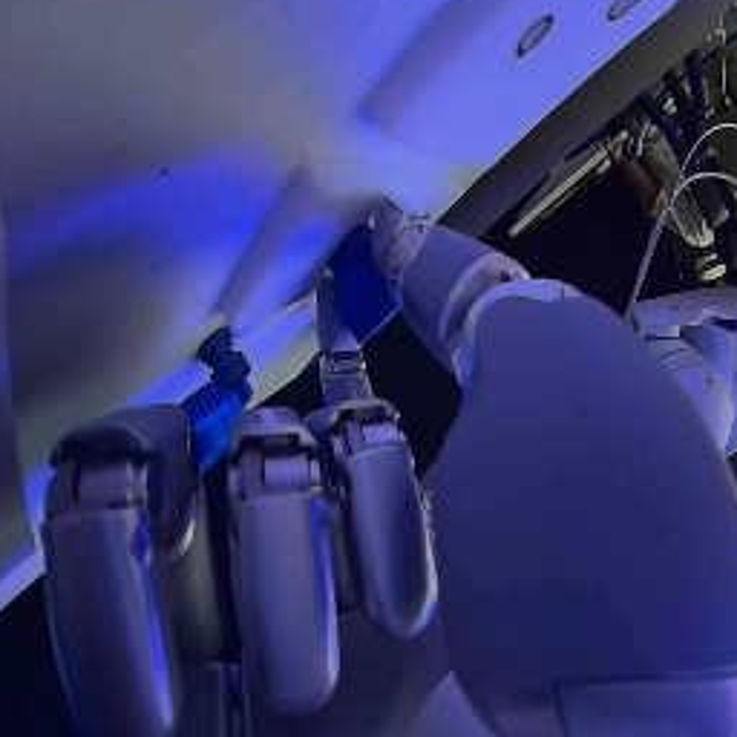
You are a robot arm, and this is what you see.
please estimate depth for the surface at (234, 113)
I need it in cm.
5.9 centimetres

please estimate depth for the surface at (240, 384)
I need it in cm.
13.7 centimetres

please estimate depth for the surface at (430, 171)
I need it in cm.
13.1 centimetres

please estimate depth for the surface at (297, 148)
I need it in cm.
7.9 centimetres

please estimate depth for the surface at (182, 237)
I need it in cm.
7.6 centimetres

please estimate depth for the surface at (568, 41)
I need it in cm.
9.4 centimetres

